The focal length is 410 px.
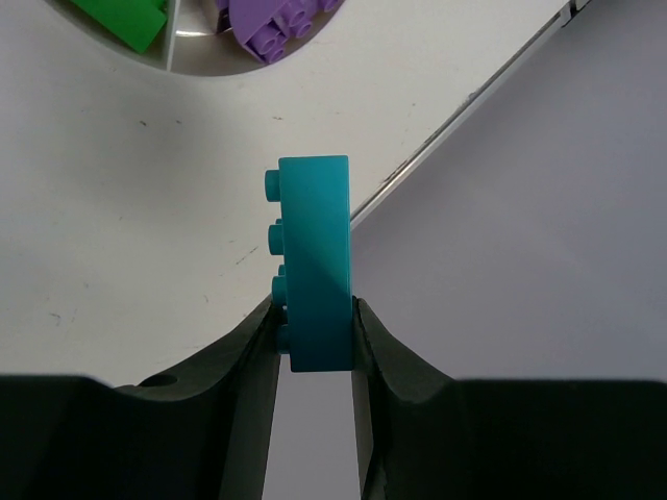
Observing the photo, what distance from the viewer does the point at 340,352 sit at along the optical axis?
13.1 cm

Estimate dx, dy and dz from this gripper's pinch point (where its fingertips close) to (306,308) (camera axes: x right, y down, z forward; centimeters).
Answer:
(-0.2, 0.0, -2.1)

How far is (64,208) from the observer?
0.28m

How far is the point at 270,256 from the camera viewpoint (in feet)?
1.27

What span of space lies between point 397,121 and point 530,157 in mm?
134

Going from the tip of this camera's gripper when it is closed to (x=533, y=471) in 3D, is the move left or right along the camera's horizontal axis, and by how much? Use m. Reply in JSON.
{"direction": "right", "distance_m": 0.021}

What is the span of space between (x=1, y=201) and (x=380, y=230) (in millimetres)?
318

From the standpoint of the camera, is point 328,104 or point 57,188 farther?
point 328,104

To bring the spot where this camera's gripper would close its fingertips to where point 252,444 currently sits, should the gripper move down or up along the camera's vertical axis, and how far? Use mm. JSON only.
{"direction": "down", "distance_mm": 24}

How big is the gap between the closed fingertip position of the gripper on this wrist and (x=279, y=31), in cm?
11.4

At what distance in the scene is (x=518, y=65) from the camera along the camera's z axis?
0.39m

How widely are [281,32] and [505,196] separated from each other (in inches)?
10.89

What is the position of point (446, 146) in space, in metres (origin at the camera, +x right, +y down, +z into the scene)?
(0.120, -0.117, 0.433)

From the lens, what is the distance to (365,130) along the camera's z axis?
0.35 meters

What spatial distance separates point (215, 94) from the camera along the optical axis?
0.27 meters

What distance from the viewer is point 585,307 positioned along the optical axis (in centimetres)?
30.7

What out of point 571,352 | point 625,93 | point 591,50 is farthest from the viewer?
point 591,50

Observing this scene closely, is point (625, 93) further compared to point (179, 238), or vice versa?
point (625, 93)

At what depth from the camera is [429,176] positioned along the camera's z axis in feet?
1.41

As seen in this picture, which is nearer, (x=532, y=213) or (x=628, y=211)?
(x=628, y=211)

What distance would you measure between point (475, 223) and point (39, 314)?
37.9cm

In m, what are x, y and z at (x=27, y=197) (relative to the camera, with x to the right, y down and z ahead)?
(-0.199, -0.038, 0.262)

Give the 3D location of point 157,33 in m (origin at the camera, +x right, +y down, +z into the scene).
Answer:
(-0.075, -0.095, 0.172)

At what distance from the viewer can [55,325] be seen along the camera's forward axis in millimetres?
330

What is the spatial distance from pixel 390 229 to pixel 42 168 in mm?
302

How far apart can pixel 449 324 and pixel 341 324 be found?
0.830ft

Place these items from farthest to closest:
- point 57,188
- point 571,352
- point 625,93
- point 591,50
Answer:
point 591,50 → point 625,93 → point 571,352 → point 57,188
